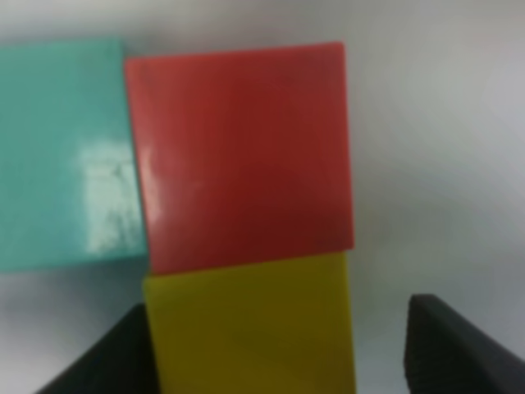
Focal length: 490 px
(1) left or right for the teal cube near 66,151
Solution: Left, as far as I can tell.
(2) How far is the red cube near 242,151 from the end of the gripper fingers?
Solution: My estimate: 47 mm.
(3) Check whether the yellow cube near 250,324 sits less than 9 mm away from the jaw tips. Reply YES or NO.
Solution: NO.
